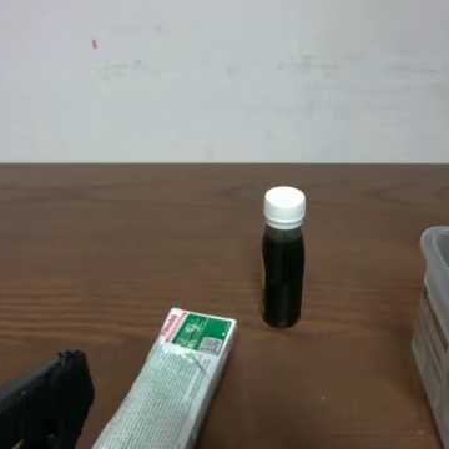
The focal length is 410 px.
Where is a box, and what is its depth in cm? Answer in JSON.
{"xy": [159, 418], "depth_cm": 23.3}
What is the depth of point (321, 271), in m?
0.400
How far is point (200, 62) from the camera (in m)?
0.542
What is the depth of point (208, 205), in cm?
50.7
